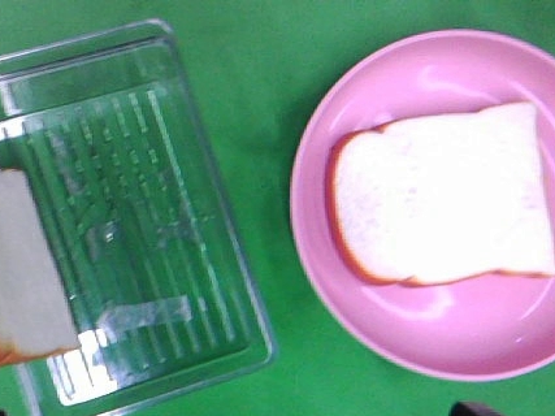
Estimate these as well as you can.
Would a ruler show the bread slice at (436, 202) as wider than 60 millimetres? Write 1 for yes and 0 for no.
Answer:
1
